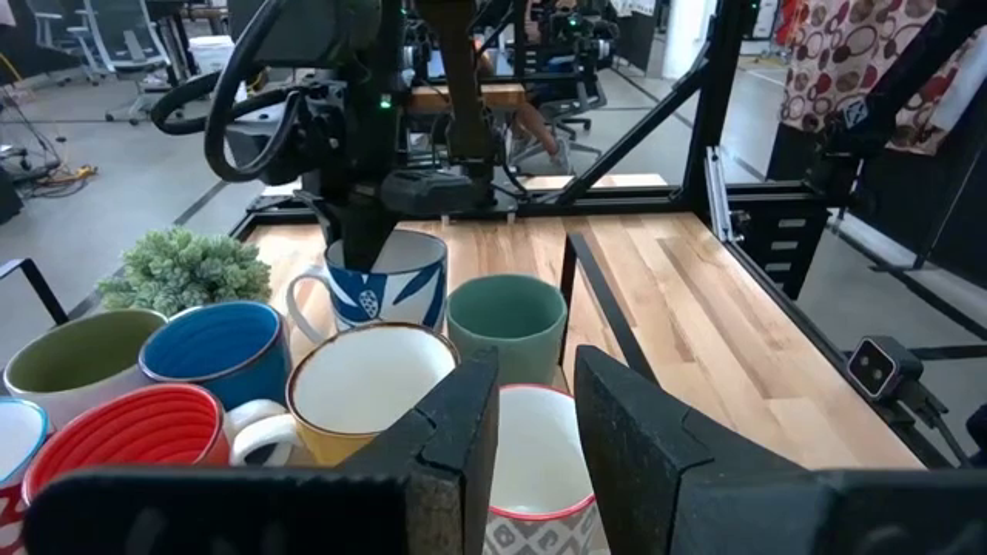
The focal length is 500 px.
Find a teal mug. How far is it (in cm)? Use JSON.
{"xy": [508, 326], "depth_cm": 41.3}
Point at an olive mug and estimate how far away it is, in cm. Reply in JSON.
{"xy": [77, 363], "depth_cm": 36.2}
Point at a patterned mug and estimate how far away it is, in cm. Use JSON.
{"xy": [532, 464], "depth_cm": 28.3}
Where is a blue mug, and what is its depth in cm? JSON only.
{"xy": [218, 355], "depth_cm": 36.8}
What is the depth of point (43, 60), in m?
4.894
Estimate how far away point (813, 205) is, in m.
0.836
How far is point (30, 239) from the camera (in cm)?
268.2
